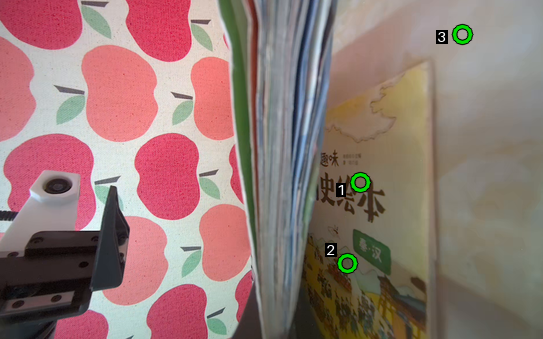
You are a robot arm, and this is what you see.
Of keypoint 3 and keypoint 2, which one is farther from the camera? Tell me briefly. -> Looks like keypoint 2.
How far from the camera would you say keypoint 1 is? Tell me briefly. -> About 4.6 inches.
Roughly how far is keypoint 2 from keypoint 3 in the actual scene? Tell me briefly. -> Somewhere around 4.9 inches.
